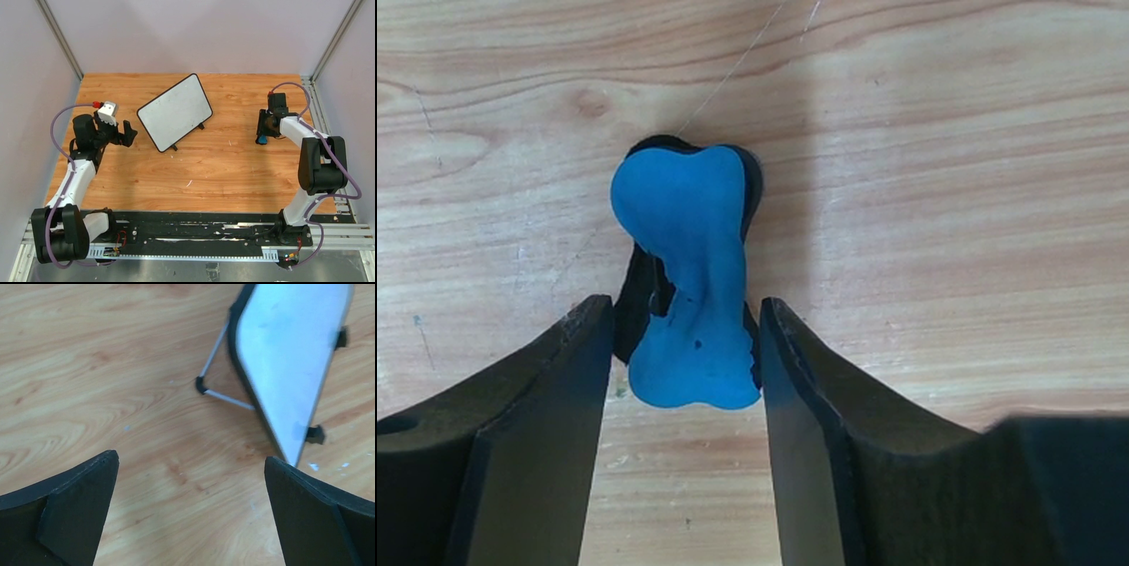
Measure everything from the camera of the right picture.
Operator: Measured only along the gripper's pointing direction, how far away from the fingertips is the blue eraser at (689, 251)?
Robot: 1.2 centimetres
